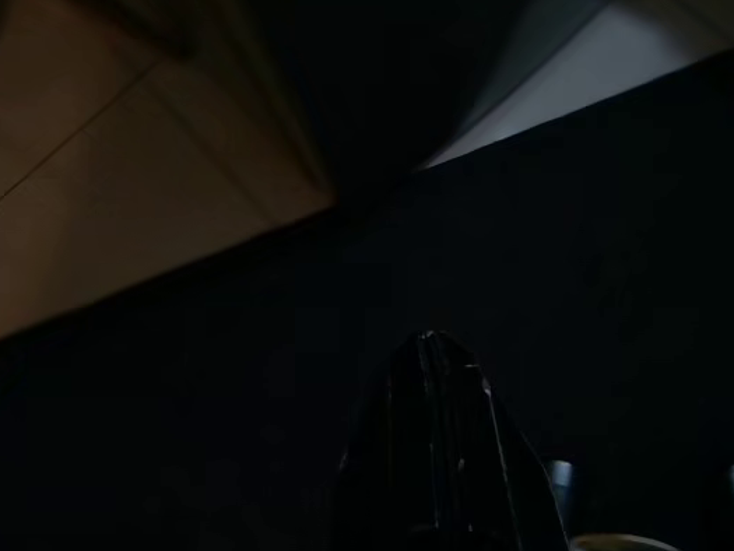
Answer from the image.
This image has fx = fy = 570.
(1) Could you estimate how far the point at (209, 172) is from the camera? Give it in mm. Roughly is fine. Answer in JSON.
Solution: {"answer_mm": 854}
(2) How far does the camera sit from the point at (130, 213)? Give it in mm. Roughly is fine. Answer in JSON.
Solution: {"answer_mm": 859}
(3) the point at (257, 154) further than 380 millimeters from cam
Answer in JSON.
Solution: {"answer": true}
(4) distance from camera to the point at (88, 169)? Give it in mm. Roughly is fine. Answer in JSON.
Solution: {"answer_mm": 878}
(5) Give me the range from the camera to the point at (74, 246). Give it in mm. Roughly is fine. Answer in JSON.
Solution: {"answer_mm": 861}
